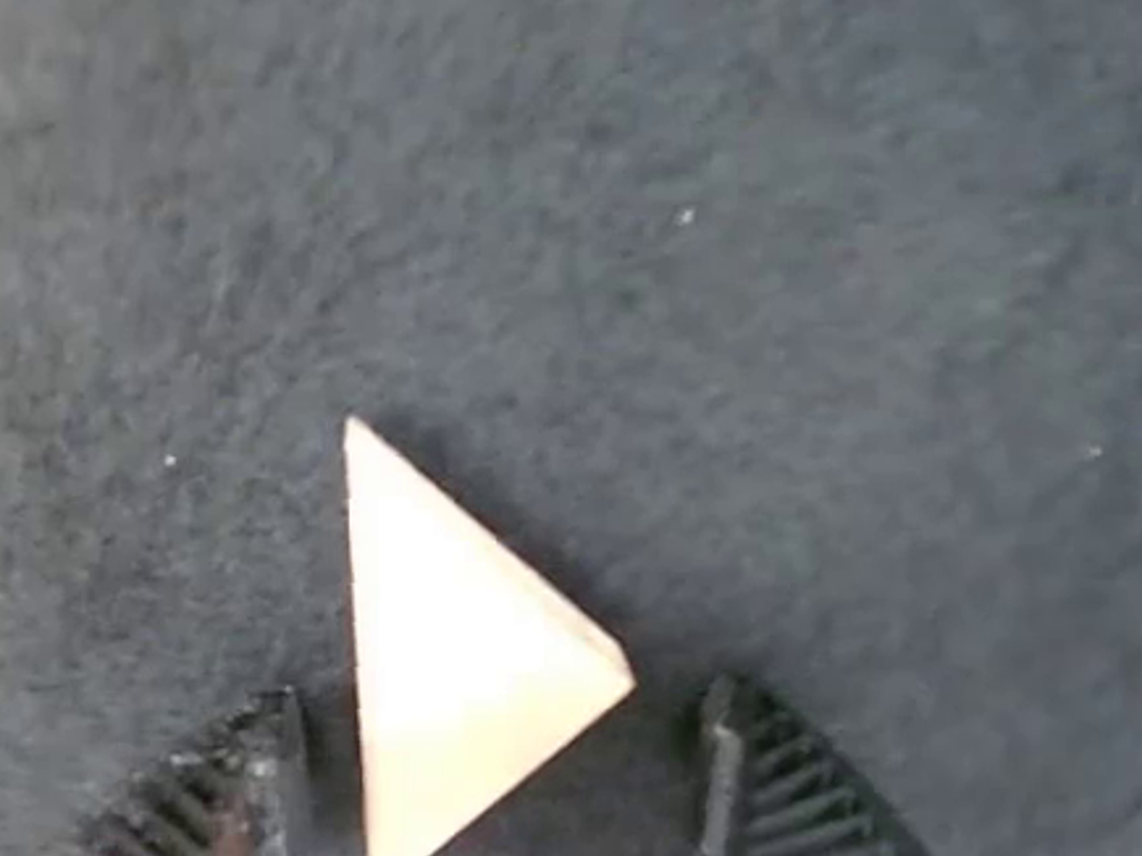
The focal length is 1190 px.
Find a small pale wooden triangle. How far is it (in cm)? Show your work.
Pixel: (484, 673)
Edge pixels: (358, 659), (617, 645)
Size in the image = sqrt((617 - 358)^2 + (659 - 645)^2) = 259 px
True size ≈ 2.4 cm
Depth = focal length * true size / size in the image = 1190 * 2.4 / 259 = 11.0 cm
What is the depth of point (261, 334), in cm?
10.0
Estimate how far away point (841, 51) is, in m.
0.090
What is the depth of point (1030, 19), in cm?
8.9
